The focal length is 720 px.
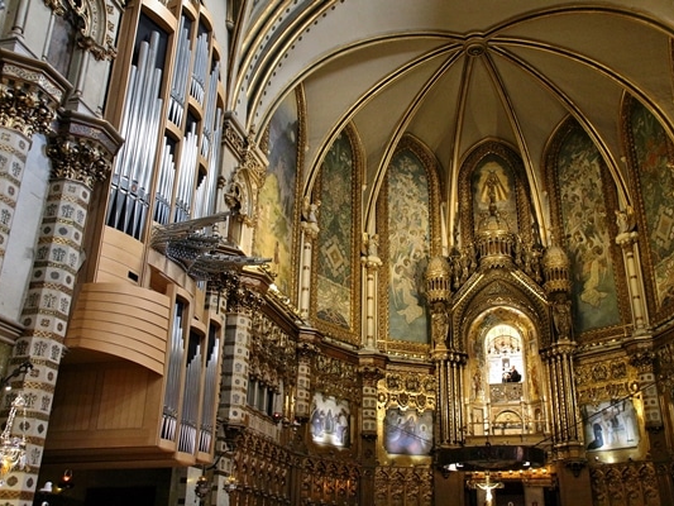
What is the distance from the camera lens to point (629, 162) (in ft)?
81.8

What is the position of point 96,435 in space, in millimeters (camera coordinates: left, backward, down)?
(3741, -11343, 2846)

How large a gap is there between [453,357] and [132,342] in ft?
51.5

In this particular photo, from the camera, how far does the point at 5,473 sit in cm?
924

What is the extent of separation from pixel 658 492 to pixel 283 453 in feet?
36.3

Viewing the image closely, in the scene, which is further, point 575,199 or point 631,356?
point 575,199

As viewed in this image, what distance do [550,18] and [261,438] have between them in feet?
52.5

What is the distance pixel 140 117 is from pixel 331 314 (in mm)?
12663

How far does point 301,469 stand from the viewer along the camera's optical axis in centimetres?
2086

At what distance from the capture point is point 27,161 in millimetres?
10617

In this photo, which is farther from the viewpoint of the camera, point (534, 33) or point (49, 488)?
point (534, 33)

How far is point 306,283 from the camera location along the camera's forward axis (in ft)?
76.1

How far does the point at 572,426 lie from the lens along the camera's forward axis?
23043 mm

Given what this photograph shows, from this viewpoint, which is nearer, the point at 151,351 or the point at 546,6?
the point at 151,351

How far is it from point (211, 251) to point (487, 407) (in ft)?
45.3

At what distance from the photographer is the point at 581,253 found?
26170 mm

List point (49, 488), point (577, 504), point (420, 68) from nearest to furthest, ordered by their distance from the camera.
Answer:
point (49, 488) < point (577, 504) < point (420, 68)

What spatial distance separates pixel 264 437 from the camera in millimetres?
18921

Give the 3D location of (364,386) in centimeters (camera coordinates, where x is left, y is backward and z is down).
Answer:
(-93, -2419, 447)

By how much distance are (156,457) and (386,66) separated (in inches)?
673

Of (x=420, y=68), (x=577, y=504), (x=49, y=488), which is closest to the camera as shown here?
(x=49, y=488)

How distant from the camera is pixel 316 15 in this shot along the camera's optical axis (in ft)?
70.1

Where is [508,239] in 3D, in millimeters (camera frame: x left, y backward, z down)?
(-6343, -26523, -490)
